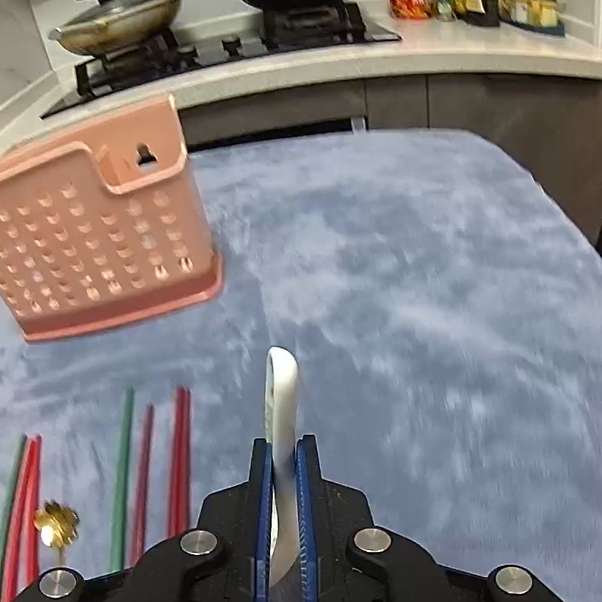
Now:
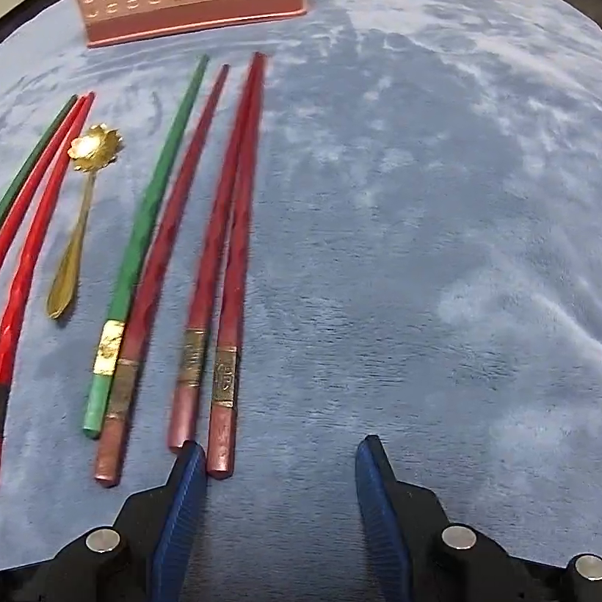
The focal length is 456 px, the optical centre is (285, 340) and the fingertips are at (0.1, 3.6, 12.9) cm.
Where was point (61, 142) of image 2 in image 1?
[25, 502]
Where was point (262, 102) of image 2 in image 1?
[189, 468]
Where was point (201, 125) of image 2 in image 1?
[140, 499]
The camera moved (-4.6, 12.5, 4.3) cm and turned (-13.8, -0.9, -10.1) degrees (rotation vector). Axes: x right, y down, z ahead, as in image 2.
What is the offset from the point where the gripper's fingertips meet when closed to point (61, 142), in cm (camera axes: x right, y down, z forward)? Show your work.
Match in image 1: (25, 502)
Lens distortion: too large to triangulate
Estimated depth ≈ 22.0 cm
Right of the camera ≈ -12.8 cm
Down from the camera ≈ -11.4 cm
From the fingertips = (right, down, depth) − fingertips = (-12.8, -11.4, 22.0) − (0.1, 3.6, 12.9) = (-12.9, -15.0, 9.1) cm
Would closing now pinch that exact spot? no
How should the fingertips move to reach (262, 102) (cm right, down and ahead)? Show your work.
Match in image 1: (189, 468)
Lens distortion: too large to triangulate
Estimated depth ≈ 21.4 cm
Right of the camera ≈ -1.2 cm
Down from the camera ≈ -12.4 cm
From the fingertips = (right, down, depth) − fingertips = (-1.2, -12.4, 21.4) − (0.1, 3.6, 12.9) = (-1.3, -16.0, 8.5) cm
Would closing now pinch that exact spot? no
